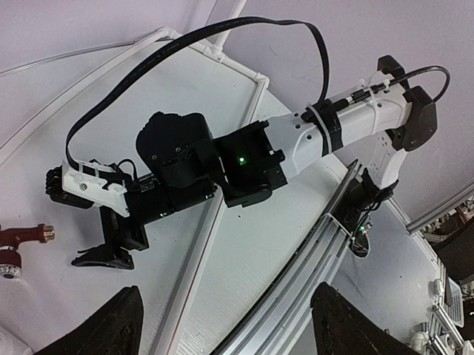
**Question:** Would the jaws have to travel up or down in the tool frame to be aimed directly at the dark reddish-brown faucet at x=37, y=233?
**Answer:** down

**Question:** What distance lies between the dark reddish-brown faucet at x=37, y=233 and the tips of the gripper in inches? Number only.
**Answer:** 12.8

